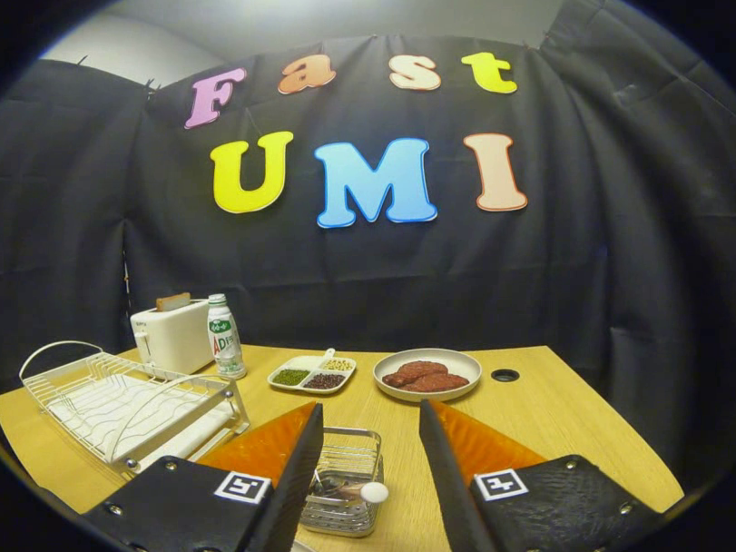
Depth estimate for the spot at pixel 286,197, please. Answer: The depth is 84.7 cm.
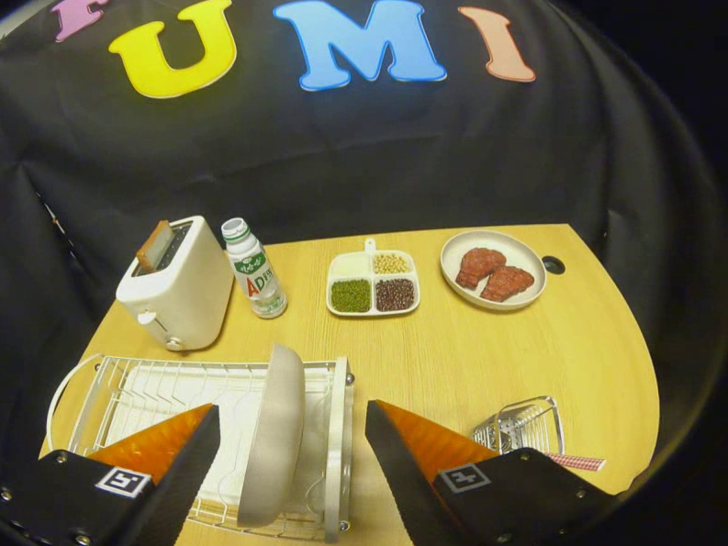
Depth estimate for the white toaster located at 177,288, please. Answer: The depth is 35.2 cm.
